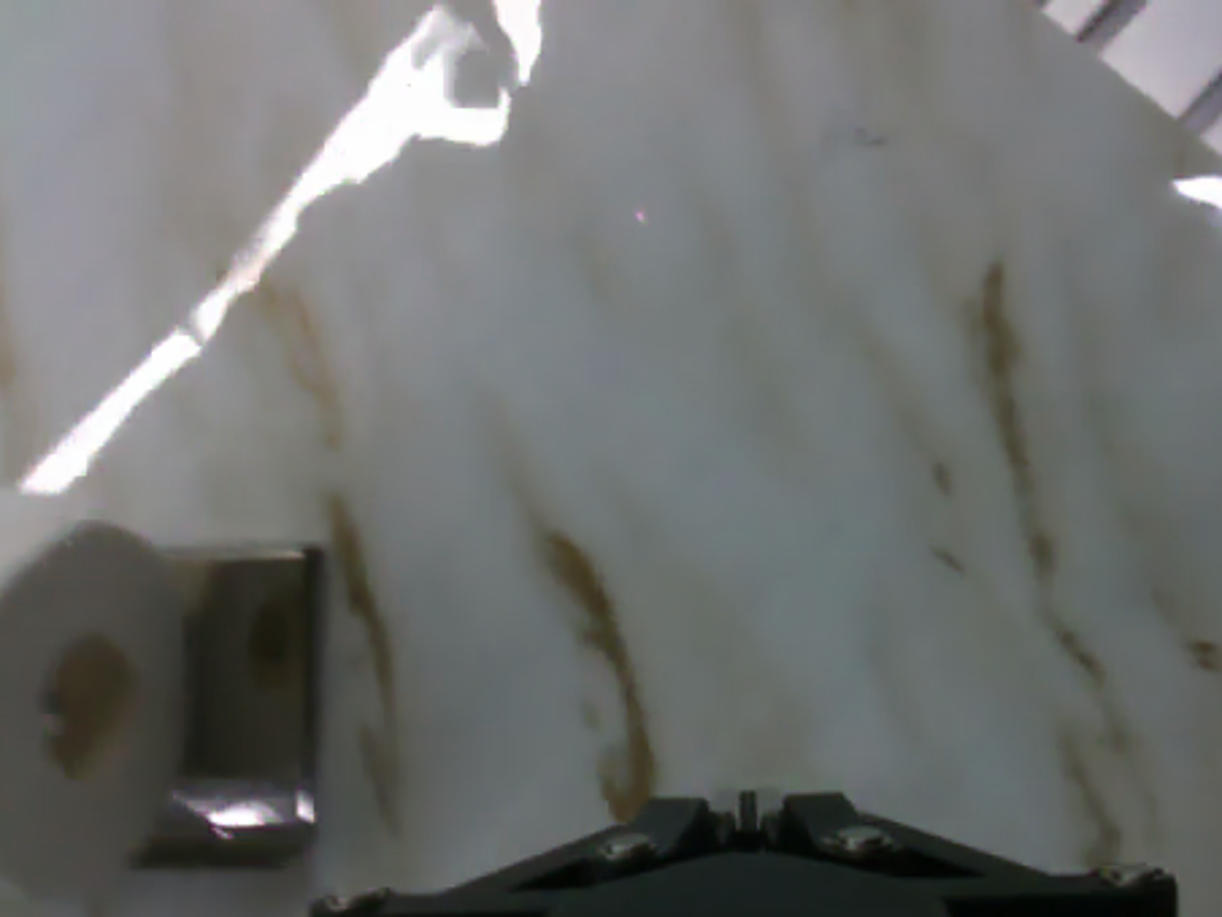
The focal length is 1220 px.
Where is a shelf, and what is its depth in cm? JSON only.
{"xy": [247, 688], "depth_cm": 38.2}
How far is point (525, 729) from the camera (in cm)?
37.2
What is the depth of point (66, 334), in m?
0.404
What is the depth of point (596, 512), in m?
0.372
